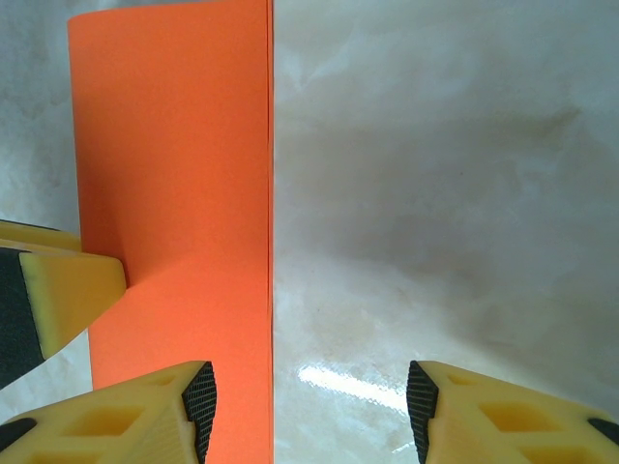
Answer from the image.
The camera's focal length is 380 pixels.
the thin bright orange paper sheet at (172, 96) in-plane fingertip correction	5.3 cm left; 5.8 cm up
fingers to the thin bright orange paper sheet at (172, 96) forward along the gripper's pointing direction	8.7 cm
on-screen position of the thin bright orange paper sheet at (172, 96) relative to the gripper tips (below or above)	above
